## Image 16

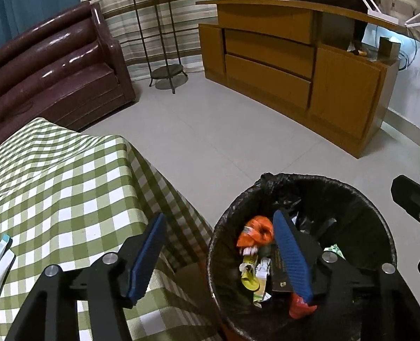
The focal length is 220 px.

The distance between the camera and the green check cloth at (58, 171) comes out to twenty-one centimetres.
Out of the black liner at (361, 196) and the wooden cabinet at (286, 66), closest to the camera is the black liner.
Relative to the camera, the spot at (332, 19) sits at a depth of sixty-eight centimetres.
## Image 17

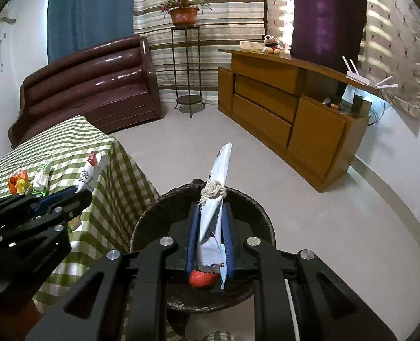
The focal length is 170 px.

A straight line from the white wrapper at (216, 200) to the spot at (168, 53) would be two hundred seventeen centimetres long.
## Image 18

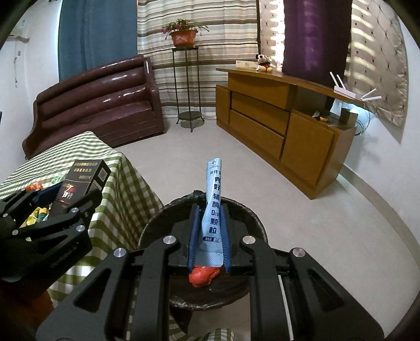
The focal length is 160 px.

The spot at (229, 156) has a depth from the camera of one hundred thirty-four centimetres.
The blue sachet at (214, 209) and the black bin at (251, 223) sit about nineteen centimetres from each other.
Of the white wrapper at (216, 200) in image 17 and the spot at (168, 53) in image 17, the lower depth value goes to the white wrapper at (216, 200) in image 17.
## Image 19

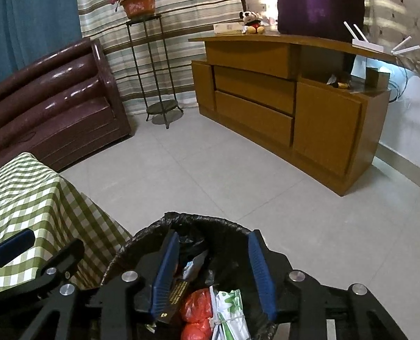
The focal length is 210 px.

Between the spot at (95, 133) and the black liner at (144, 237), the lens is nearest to the black liner at (144, 237).
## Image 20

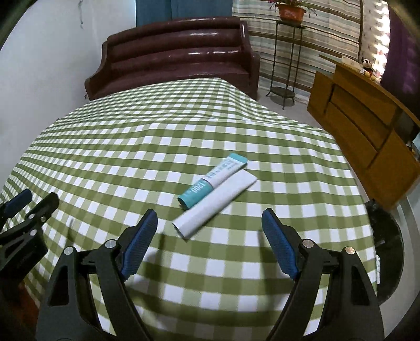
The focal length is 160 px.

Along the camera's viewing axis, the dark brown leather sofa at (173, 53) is one hundred forty-nine centimetres out.
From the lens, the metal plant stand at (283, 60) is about one hundred thirty-seven centimetres away.
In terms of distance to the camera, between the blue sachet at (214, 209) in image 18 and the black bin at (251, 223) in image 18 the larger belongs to the black bin.
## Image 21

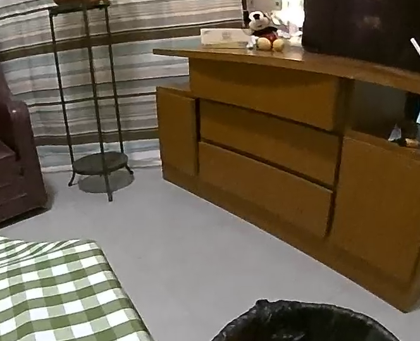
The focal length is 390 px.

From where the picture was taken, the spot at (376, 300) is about one hundred twelve centimetres away.
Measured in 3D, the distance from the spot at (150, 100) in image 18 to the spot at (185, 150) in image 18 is seventy-four centimetres.
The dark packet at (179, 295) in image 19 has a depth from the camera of twenty-five centimetres.
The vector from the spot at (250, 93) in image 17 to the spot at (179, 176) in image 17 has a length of eighty centimetres.
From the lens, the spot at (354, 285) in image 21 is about one hundred twenty centimetres away.
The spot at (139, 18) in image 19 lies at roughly one hundred twenty-four centimetres from the camera.
